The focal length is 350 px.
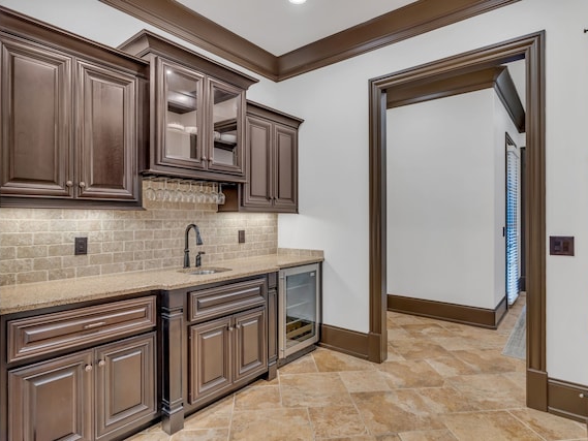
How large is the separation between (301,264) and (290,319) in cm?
53

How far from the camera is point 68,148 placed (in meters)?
2.04

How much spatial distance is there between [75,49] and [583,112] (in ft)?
10.5

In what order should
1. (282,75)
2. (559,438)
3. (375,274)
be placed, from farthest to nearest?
1. (282,75)
2. (375,274)
3. (559,438)

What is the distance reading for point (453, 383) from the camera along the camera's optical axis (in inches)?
109

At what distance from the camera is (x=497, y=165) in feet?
13.8

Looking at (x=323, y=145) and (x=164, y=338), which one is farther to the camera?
(x=323, y=145)

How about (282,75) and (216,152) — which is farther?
(282,75)

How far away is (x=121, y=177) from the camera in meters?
2.28

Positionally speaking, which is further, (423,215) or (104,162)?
(423,215)

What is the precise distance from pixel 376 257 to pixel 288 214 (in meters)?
1.13

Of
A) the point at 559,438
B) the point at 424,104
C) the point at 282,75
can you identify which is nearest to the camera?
the point at 559,438

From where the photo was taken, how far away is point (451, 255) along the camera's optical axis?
439 cm

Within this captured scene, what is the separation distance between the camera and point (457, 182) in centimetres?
435

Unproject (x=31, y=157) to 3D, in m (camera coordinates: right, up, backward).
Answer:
(-1.43, 0.34, -1.91)

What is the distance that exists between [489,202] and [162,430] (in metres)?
4.01

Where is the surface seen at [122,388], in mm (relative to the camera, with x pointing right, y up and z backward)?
(-993, -976, -2016)

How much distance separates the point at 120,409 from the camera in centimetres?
201

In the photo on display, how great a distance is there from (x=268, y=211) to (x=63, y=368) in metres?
2.03

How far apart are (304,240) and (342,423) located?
1.87m

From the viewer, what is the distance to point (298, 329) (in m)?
3.35

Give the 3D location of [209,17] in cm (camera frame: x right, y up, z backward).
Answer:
(-75, 181, -309)

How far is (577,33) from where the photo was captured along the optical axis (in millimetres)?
2250
